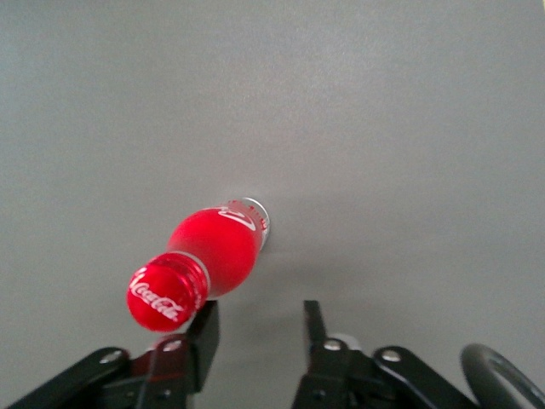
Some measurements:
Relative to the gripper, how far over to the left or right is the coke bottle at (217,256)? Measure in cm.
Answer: 1.7 cm left, roughly.
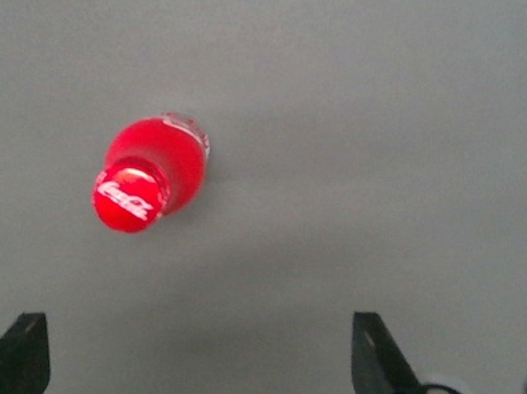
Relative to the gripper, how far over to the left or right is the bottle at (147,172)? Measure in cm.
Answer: 2.0 cm left, roughly.
